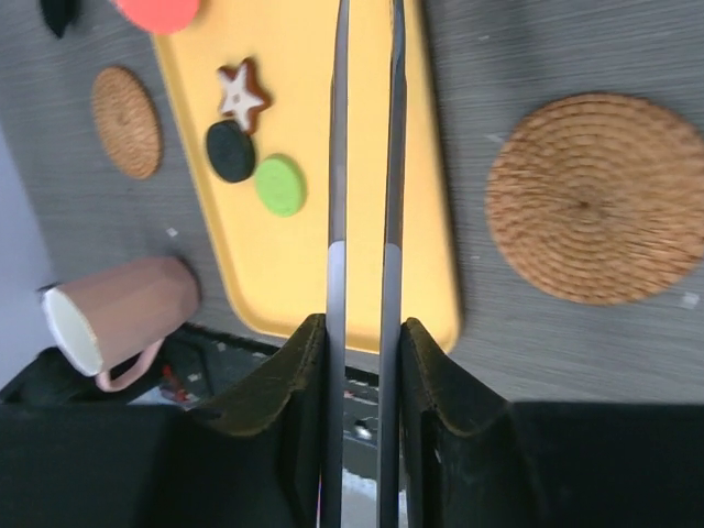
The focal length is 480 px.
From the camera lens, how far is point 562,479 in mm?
31

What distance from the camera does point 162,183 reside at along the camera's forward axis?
449 mm

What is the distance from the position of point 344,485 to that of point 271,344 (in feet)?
0.50

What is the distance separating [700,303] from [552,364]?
0.281 feet

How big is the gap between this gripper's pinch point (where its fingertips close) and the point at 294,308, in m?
0.26

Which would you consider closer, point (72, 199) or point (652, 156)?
point (652, 156)

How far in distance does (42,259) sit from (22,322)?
0.329 ft

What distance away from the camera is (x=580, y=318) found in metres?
0.26

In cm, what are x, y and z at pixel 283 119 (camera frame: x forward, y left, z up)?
(32.9, 4.7, 9.9)

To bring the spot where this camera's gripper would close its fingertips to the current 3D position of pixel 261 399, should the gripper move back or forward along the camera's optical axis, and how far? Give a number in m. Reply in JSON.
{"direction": "back", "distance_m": 0.066}

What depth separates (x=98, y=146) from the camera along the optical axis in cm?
49.3

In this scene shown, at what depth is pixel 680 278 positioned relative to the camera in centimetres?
22.0

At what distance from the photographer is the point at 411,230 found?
11.79 inches

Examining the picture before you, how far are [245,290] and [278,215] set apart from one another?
0.10 metres

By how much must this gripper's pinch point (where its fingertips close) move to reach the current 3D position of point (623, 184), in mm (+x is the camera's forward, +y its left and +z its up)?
(67, -124, 57)

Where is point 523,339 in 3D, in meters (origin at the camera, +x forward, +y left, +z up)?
(0.283, -0.104, -0.046)

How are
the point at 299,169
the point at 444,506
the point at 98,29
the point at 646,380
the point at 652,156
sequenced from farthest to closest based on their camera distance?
the point at 98,29 → the point at 299,169 → the point at 646,380 → the point at 652,156 → the point at 444,506

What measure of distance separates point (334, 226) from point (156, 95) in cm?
33.7

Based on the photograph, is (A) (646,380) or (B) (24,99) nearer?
(A) (646,380)

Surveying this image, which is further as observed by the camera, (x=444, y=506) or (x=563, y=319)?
(x=563, y=319)

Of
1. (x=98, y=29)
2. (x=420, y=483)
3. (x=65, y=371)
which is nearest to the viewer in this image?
(x=420, y=483)

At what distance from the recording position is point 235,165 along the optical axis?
1.171 feet

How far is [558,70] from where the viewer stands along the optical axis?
22.1cm

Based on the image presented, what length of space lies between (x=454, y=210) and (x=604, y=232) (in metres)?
0.08

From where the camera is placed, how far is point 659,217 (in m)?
0.21

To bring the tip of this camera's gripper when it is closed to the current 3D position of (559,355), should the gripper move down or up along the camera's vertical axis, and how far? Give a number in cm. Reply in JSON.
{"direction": "down", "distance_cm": 3.4}

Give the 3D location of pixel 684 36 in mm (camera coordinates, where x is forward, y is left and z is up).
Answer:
(188, -136, 93)
